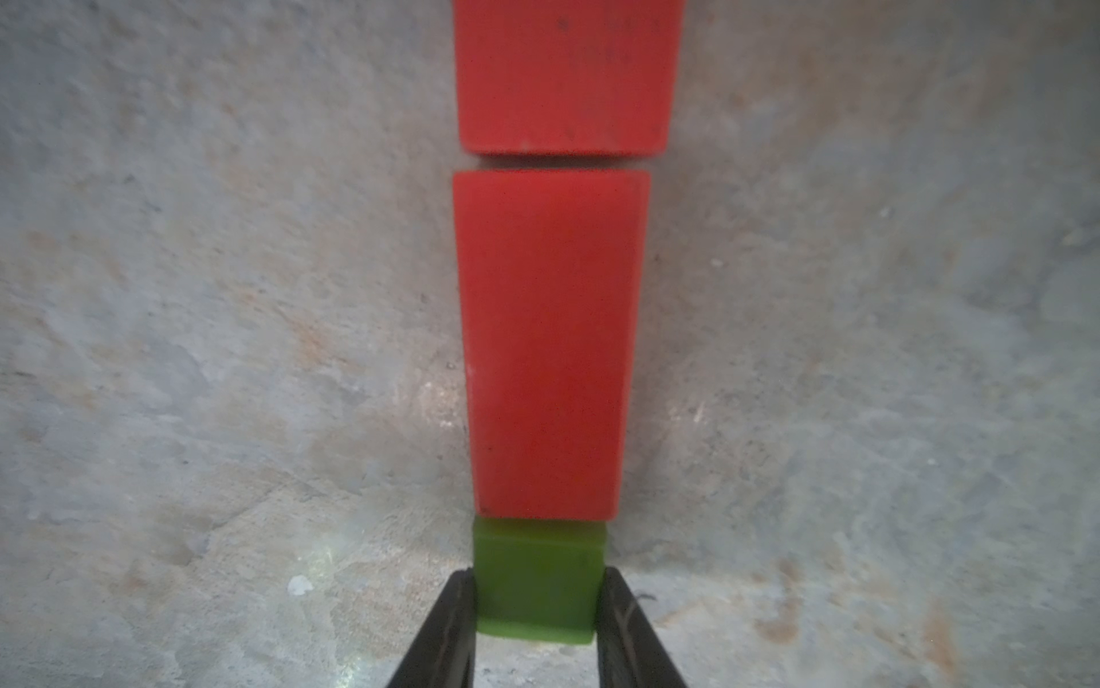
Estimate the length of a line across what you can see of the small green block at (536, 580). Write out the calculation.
Physical span ≈ 2.9 cm
Opposite edges: (474, 577), (601, 584)
Span in the image = √((601 - 474)² + (584 - 577)²) = 127 px
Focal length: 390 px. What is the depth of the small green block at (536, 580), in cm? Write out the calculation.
Distance = focal length × physical span / span in the image = 390 × 2.9 / 127 = 8.9 cm
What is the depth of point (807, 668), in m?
0.111
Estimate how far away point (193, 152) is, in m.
0.074
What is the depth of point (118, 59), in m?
0.068
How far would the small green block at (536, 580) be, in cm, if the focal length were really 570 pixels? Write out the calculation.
Distance = focal length × physical span / span in the image = 570 × 2.9 / 127 = 13.0 cm
